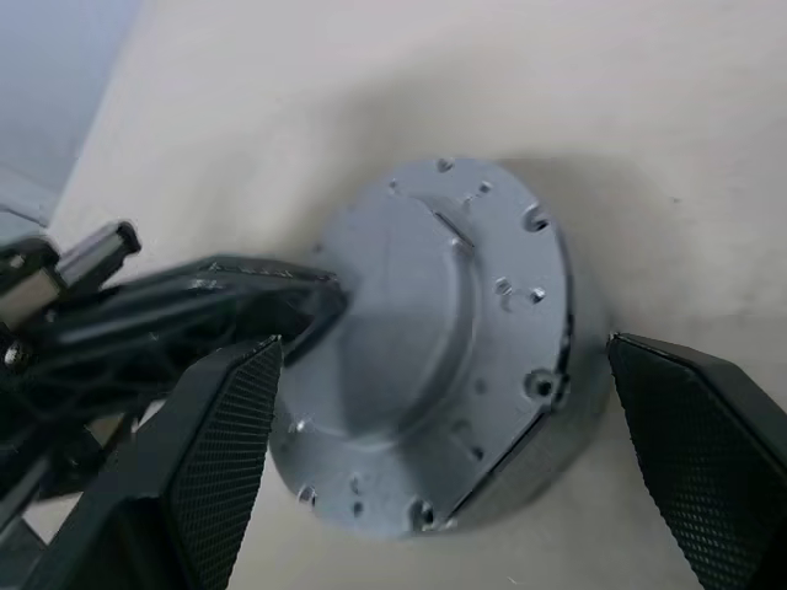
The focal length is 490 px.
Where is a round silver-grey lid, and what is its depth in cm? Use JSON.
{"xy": [431, 338], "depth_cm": 10.0}
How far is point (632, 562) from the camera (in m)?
0.096
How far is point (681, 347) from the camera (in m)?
0.082
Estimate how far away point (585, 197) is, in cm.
12.8
